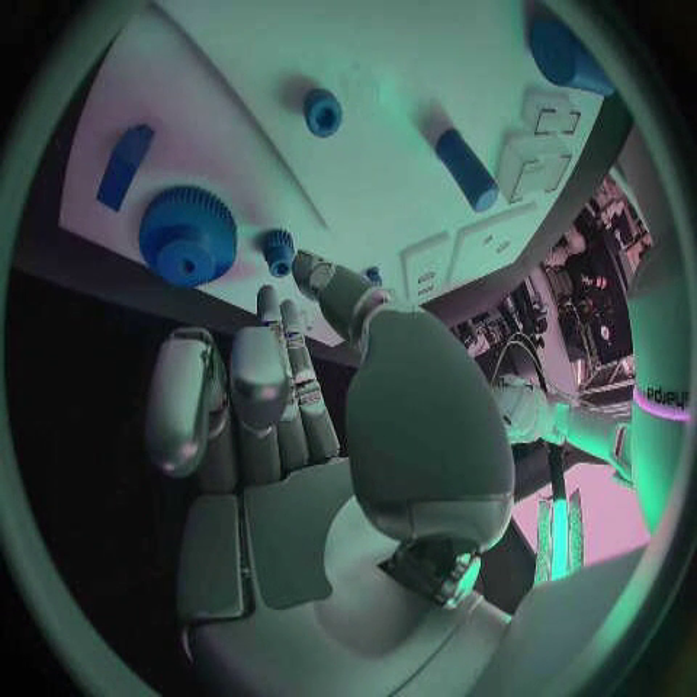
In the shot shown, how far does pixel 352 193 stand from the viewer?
0.106 m

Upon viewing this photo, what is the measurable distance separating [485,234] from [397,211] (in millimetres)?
131

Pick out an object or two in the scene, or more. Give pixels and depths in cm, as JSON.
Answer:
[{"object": "large blue gear", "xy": [189, 234], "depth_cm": 7.6}, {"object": "small blue gear", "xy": [276, 249], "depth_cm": 11.5}]

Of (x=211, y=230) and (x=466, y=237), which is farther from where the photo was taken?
(x=466, y=237)

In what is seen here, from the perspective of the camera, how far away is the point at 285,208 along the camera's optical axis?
107 millimetres

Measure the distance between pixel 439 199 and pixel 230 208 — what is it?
14.6cm

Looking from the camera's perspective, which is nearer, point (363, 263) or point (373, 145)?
point (373, 145)

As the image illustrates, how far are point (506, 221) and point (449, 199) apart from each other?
102 millimetres

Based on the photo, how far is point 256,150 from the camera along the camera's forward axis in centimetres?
7.1

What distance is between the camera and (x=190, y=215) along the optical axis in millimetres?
73

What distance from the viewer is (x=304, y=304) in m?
0.212

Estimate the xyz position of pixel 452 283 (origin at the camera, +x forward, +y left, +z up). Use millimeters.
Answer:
(279, -176, 82)

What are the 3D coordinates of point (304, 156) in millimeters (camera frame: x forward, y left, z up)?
(76, 19, 74)

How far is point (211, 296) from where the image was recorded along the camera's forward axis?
15.9cm

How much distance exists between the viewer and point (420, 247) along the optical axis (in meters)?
0.176

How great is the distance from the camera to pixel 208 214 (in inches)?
3.06

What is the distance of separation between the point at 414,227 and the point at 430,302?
206 millimetres

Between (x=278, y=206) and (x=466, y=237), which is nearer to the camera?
(x=278, y=206)
